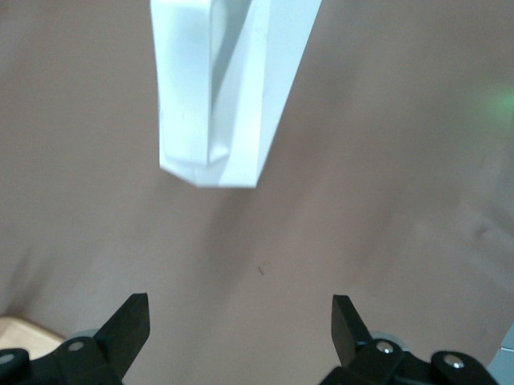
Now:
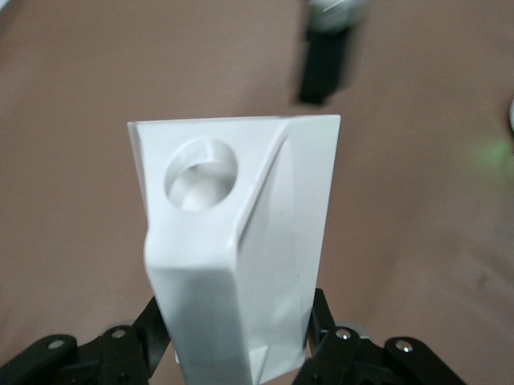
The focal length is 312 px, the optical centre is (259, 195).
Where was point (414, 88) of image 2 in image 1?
[423, 32]
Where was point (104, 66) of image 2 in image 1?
[102, 16]
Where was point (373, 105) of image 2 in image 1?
[376, 52]
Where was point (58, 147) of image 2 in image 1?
[63, 100]
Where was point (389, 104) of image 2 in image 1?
[394, 51]
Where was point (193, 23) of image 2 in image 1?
out of view
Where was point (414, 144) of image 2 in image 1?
[418, 93]
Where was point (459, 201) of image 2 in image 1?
[463, 152]
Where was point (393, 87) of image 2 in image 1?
[400, 32]
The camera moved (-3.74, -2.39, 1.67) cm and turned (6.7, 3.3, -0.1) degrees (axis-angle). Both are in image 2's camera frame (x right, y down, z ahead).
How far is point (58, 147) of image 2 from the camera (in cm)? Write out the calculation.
Match in image 1: (63, 100)
Lens distortion: small
With the camera's turn undone = (63, 100) rotated by (-6.7, -3.3, 0.1) degrees = (43, 135)
Parallax in x = 43 - 58 = -15 px
Pixels from centre = 43 - 259 = -216 px
Depth = (focal length * move right - pixels from centre * move ahead) / parallax = (312 * (-3.74) - (-216) * 1.67) / (-15) = (-1166.88 - (-360.72)) / (-15) = -806.16 / (-15) = 53.7 cm
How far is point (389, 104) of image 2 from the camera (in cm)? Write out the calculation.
Match in image 1: (394, 51)
Lens distortion: small
With the camera's turn undone = (394, 51) rotated by (-6.7, -3.3, 0.1) degrees = (368, 96)
Parallax in x = 368 - 389 = -21 px
Pixels from centre = 368 - 259 = 109 px
Depth = (focal length * move right - pixels from centre * move ahead) / parallax = (312 * (-3.74) - 109 * 1.67) / (-21) = (-1166.88 - 182.03) / (-21) = -1348.91 / (-21) = 64.2 cm
